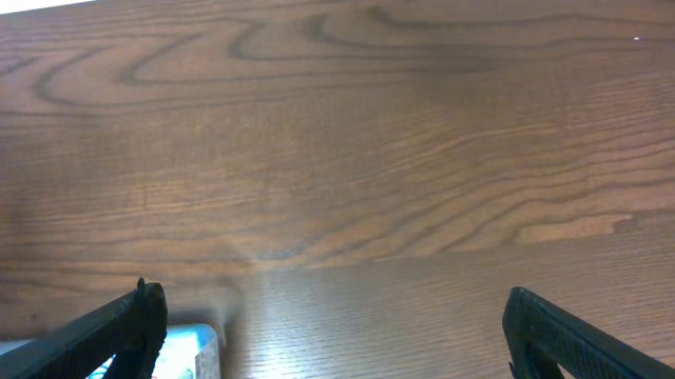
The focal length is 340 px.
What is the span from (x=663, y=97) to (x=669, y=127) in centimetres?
3.4

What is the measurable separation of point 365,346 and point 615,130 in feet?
1.15

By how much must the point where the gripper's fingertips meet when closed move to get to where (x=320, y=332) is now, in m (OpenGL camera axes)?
(-0.015, -0.114, -0.257)

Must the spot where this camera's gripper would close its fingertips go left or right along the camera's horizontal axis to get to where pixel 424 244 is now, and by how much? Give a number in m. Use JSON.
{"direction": "right", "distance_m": 0.094}

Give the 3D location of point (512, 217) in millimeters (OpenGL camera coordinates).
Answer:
(186, -31, -356)

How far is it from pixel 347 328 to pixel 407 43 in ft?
1.05

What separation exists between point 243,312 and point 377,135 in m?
0.24

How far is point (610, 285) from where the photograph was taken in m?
0.34

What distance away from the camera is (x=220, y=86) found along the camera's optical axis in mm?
393

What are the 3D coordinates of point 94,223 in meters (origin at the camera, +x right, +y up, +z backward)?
(-0.269, -0.040, -0.380)

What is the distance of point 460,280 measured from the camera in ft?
1.15

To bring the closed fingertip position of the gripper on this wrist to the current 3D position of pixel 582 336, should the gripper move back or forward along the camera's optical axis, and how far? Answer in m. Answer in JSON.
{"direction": "back", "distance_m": 0.027}

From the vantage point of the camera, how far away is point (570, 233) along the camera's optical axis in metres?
0.35

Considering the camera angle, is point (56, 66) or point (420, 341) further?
point (56, 66)

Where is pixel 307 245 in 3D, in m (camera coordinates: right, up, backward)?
(-0.029, -0.061, -0.364)

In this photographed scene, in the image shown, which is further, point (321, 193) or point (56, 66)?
point (56, 66)

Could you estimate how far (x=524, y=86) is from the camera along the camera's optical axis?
0.37 meters

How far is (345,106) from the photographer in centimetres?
38.2

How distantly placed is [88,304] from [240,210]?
7.71 inches

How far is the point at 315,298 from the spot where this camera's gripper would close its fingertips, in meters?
0.27

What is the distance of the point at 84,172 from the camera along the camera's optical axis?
0.39 metres

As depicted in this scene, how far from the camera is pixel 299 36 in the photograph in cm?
39.6

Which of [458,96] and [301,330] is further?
[458,96]

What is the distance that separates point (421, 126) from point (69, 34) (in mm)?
435

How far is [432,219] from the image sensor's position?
0.36 metres
